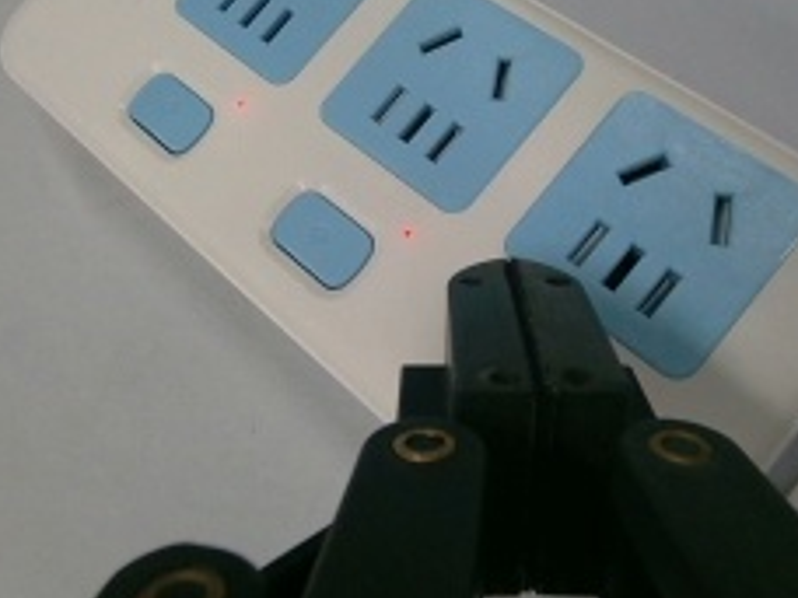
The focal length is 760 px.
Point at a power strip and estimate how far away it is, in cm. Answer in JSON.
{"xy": [376, 131], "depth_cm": 12.9}
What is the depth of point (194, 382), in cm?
15.6
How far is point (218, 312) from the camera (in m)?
0.16
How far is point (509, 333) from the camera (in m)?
0.08
